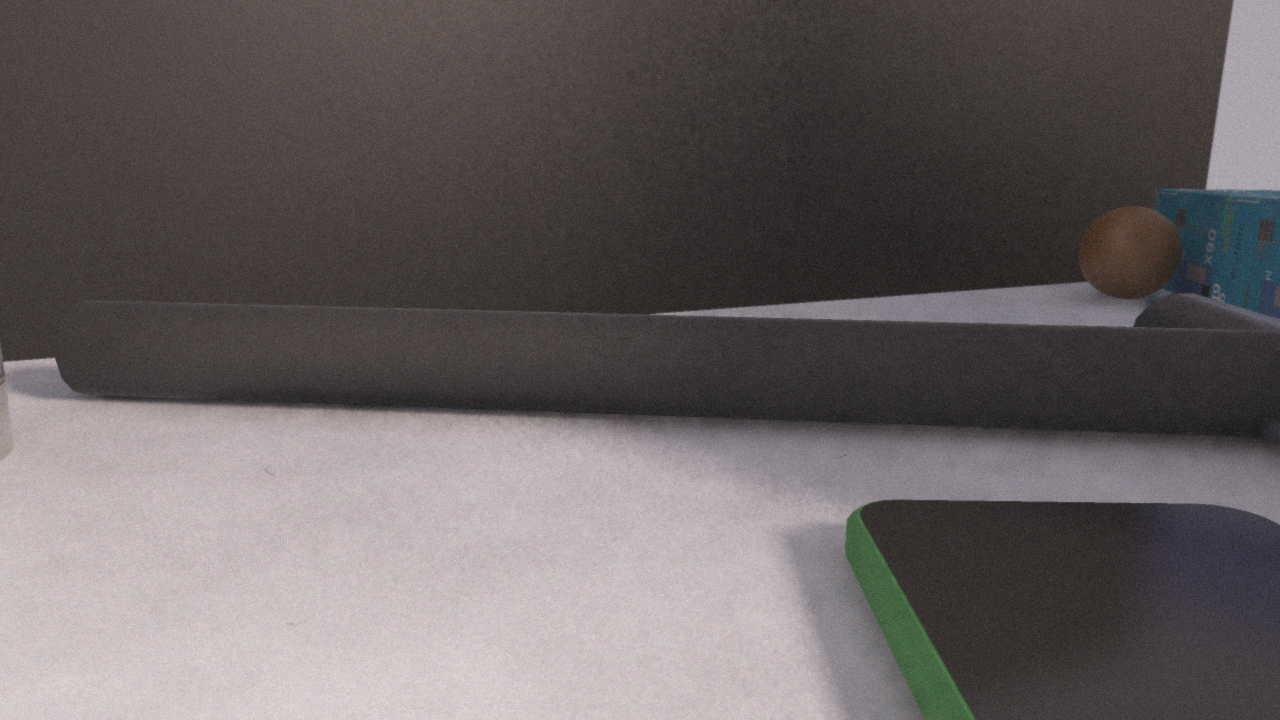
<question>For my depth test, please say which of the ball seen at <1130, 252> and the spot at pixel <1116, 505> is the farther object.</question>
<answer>The ball seen at <1130, 252></answer>
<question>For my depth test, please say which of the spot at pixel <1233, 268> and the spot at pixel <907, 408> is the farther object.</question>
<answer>The spot at pixel <1233, 268></answer>
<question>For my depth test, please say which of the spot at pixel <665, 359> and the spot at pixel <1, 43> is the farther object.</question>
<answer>The spot at pixel <1, 43></answer>
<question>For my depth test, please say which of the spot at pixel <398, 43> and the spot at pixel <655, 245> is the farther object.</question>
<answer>The spot at pixel <655, 245></answer>
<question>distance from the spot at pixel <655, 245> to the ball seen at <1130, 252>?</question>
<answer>~22.4 cm</answer>
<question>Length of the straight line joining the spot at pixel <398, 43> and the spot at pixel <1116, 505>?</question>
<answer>~35.6 cm</answer>
